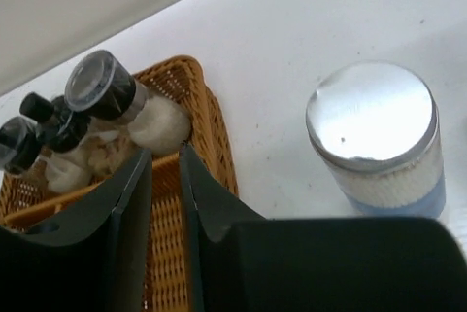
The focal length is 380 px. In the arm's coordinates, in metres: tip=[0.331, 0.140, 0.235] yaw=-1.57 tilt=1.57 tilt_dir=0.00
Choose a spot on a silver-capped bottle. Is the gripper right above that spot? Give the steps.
Silver-capped bottle: at (375, 135)
Where the gripper would land: (325, 282)
Gap right in the image ~ 0.072 m
Gap up in the image ~ 0.020 m
Image right, in the arm's axes = (cos(yaw), sin(yaw)) = (cos(-1.57), sin(-1.57)) = (0.001, -1.000)
Image up, in the arm's axes = (-sin(yaw), cos(yaw)) = (1.000, 0.001)
Move = gap right * image right + gap up * image up = 0.072 * (0.001, -1.000) + 0.020 * (1.000, 0.001) = (0.020, -0.072) m
New position = tip + move = (0.331, 0.140) + (0.020, -0.072) = (0.351, 0.068) m
Distance to move = sqrt(0.020**2 + (-0.072)**2) = 0.075 m
Lined up (within 0.02 m)? 0.075 >= 0.02, so no
